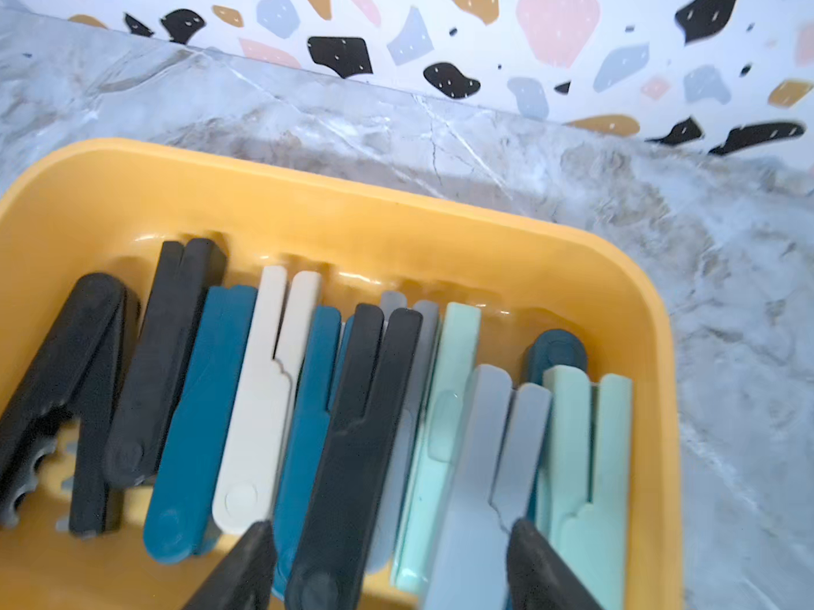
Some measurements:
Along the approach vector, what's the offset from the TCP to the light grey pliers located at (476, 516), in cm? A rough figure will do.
5 centimeters
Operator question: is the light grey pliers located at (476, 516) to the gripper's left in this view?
no
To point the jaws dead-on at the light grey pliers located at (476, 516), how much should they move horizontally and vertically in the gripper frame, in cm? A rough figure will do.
right 4 centimeters, down 6 centimeters
